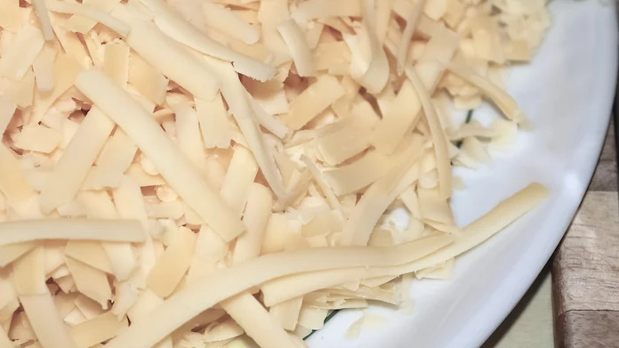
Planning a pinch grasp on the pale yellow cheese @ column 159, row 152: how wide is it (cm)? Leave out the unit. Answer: 0.5
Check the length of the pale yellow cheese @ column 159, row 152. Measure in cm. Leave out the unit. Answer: 4.2
